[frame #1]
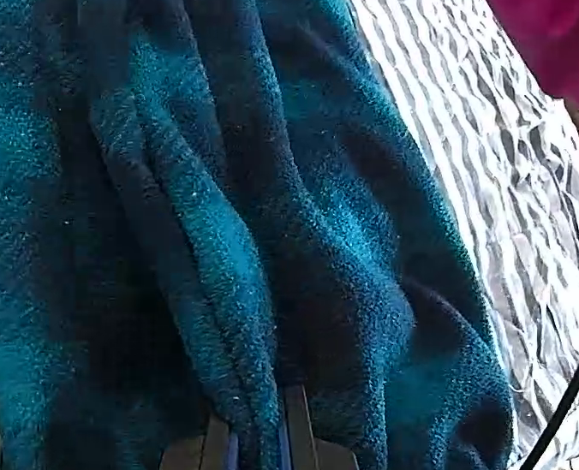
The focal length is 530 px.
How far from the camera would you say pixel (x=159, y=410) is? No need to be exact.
120 mm

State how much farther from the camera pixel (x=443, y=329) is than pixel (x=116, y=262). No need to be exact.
58 mm

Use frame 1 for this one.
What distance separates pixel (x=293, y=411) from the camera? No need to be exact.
103 mm

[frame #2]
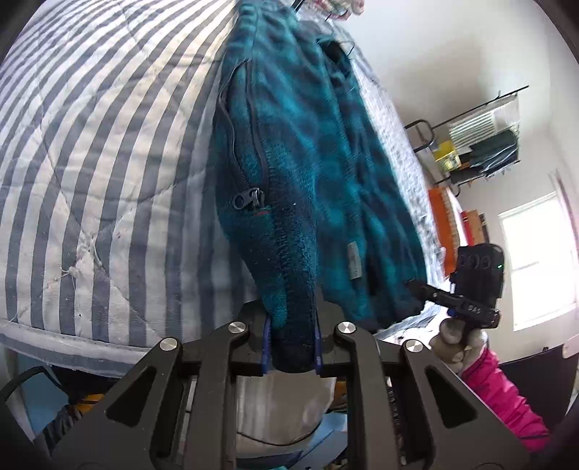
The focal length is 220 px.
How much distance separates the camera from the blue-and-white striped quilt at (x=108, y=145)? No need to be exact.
100 mm

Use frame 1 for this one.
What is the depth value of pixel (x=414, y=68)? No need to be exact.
330 mm

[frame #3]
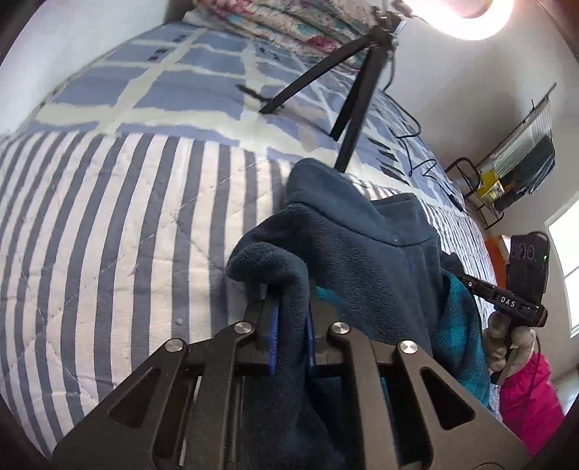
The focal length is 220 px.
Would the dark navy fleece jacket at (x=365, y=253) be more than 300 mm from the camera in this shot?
No

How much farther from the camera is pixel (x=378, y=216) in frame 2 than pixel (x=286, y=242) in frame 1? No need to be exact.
90 mm

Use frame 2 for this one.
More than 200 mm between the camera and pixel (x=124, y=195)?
No

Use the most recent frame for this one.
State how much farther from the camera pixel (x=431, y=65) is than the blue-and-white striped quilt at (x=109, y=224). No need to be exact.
977 mm

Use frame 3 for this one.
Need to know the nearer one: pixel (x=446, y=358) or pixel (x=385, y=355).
Pixel (x=385, y=355)

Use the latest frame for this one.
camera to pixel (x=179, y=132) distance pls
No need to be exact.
166 mm

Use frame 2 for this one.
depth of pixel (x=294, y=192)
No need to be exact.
109 mm

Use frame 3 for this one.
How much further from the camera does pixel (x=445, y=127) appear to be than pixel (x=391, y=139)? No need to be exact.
1081 mm

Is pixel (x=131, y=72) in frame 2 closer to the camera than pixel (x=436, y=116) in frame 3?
Yes

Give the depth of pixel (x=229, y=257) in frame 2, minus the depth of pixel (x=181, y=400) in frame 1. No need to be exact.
20 mm

